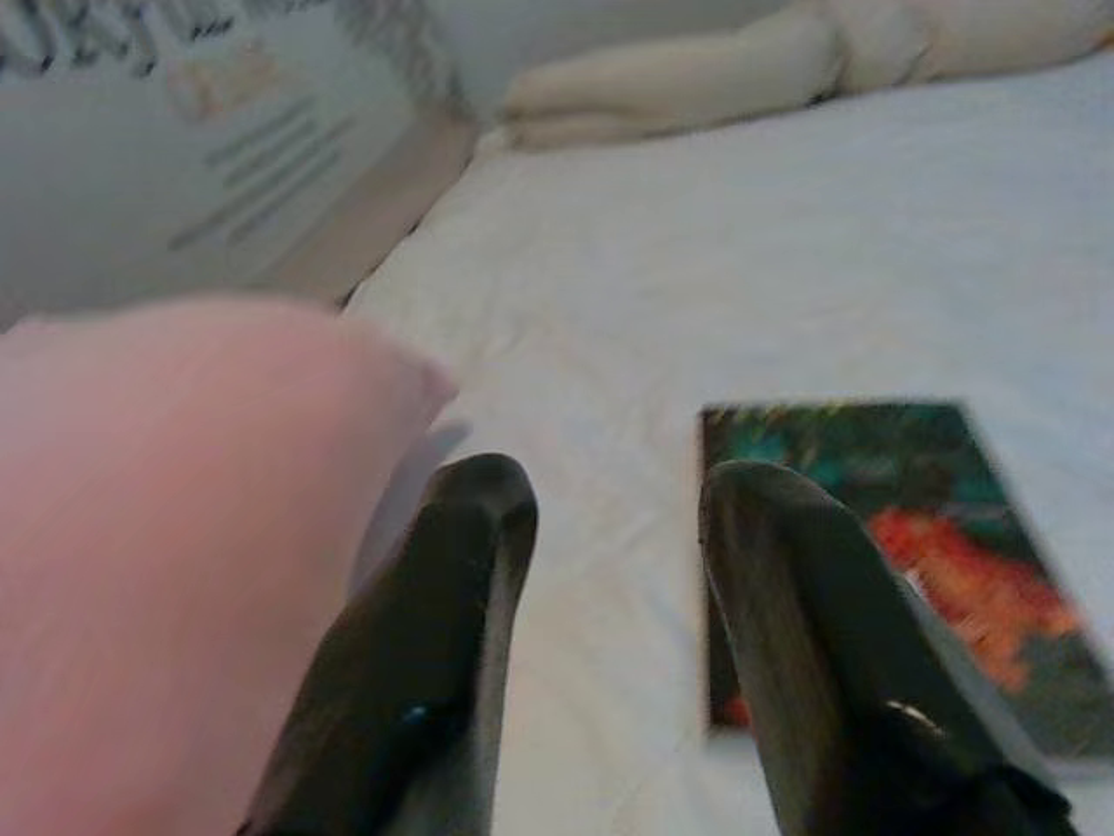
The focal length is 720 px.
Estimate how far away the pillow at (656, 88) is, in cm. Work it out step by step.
True size ≈ 50.0 cm
Endpoints: (508, 124), (840, 44)
Size in the image = √((840 − 508)² + (124 − 44)²) = 342 px
Distance from the camera = focal length × true size ÷ size in the image = 720 × 50.0 ÷ 342 = 105.3 cm
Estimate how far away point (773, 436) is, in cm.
40.8
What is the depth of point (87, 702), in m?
0.20
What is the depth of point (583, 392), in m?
0.51
